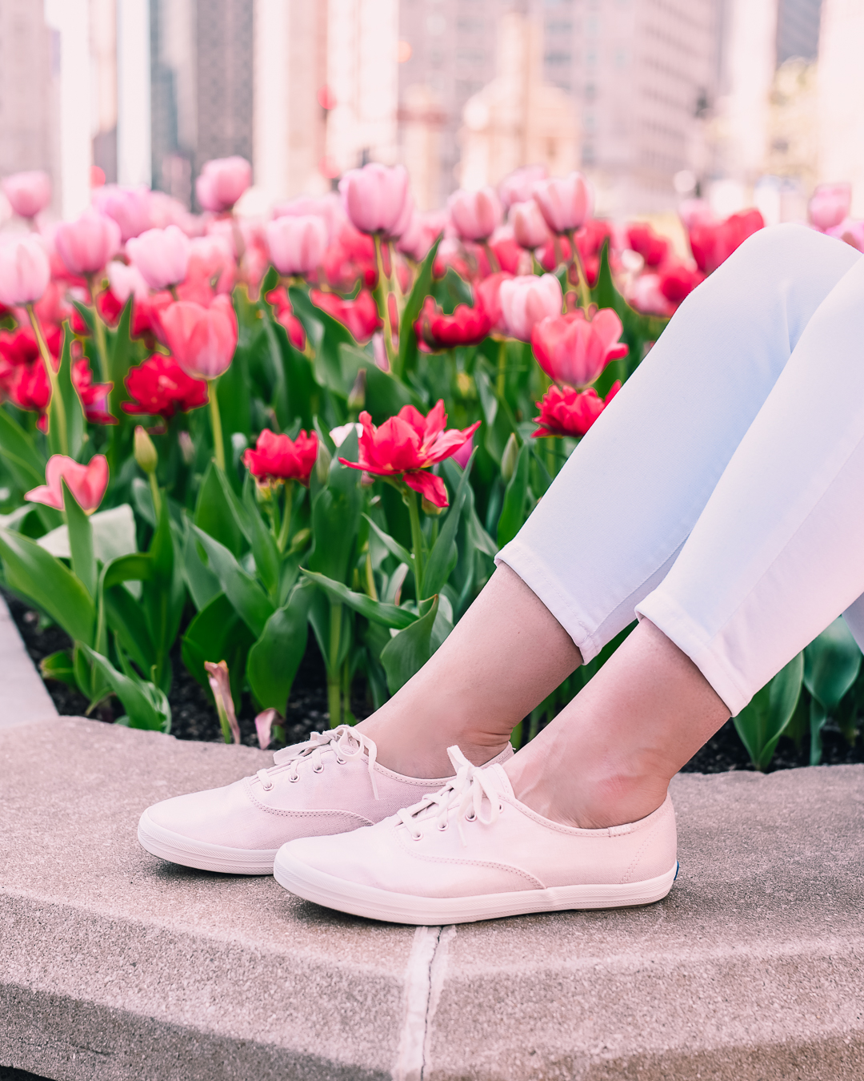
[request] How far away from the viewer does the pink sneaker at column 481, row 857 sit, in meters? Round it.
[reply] 1.05 meters
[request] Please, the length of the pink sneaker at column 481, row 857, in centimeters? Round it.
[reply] 26 centimeters
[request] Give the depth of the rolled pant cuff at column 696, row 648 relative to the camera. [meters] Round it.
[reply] 1.01 meters
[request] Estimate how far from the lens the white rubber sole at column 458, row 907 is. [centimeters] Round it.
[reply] 105 centimeters
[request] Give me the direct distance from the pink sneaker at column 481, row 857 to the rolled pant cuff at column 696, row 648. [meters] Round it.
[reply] 0.20 meters
